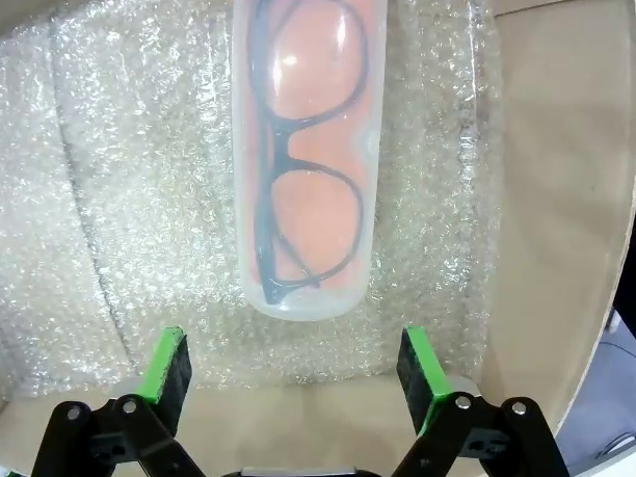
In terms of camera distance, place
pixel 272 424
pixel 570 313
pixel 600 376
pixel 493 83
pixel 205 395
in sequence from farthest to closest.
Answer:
1. pixel 600 376
2. pixel 205 395
3. pixel 272 424
4. pixel 493 83
5. pixel 570 313

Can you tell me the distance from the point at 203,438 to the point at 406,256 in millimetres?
156

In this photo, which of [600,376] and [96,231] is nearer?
[96,231]

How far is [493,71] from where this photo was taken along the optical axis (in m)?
0.146

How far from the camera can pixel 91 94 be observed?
15.3cm

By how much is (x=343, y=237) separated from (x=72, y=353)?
0.202 m

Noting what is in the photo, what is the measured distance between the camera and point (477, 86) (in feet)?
0.500

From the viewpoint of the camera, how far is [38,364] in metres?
0.211

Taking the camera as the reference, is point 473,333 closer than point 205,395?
Yes

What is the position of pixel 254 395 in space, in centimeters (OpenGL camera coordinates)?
(-4.0, -9.8, -21.9)

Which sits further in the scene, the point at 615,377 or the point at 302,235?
the point at 615,377

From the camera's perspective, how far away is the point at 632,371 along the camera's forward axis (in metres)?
1.570

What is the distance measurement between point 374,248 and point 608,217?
11.0 cm

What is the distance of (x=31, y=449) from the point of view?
169mm

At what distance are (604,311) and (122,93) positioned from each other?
0.228 meters

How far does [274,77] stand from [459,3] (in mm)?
91

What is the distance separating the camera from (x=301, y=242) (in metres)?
0.168

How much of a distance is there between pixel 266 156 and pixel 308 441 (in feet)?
0.494

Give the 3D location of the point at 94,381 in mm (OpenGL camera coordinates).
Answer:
(-159, -101, -220)

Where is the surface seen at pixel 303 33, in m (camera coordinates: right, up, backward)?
(-0.006, 0.083, -0.136)

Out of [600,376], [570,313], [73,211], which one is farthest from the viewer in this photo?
[600,376]

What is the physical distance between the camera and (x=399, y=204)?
0.587 feet

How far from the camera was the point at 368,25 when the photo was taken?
137 millimetres
